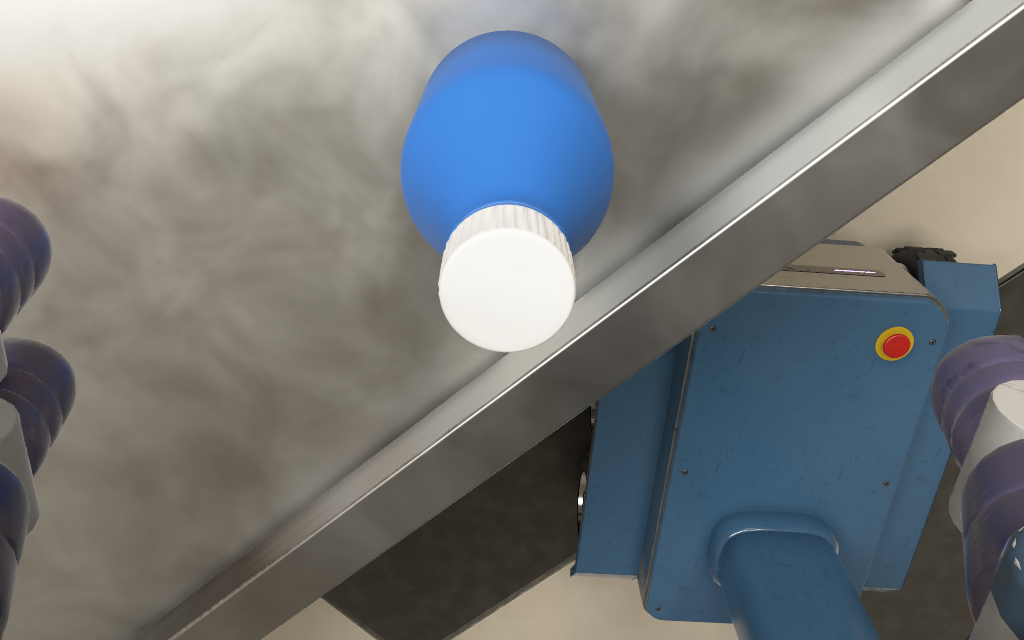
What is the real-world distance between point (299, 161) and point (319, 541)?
0.559ft

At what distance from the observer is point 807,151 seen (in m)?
0.308

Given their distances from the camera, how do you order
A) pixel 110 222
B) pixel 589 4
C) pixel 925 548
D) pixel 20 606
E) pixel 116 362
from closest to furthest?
1. pixel 589 4
2. pixel 110 222
3. pixel 116 362
4. pixel 20 606
5. pixel 925 548

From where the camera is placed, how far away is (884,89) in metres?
0.301

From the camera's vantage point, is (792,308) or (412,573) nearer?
(792,308)

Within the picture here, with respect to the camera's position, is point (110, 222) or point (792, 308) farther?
point (792, 308)

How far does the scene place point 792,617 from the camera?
3.301 ft

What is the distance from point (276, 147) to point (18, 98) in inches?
3.84

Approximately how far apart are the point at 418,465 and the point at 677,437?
32.09 inches

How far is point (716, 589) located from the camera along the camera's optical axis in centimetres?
123.8

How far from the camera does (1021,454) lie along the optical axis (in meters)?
0.098

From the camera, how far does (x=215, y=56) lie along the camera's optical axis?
312 millimetres

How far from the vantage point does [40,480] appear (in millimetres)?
401

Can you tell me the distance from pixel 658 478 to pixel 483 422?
0.904 metres

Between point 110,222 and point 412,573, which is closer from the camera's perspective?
point 110,222

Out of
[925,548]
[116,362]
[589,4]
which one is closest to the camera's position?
[589,4]

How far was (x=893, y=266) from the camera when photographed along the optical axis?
3.695ft

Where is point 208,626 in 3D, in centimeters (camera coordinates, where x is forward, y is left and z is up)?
(40.3, 14.6, -14.8)

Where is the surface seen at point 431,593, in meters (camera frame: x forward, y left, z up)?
(1.606, 0.154, -0.525)

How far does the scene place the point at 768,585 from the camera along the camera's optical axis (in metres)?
1.057

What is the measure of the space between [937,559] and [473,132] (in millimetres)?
1653

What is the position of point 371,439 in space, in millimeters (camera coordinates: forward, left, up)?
(391, 66, -56)

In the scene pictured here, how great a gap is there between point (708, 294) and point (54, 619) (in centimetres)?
37.8
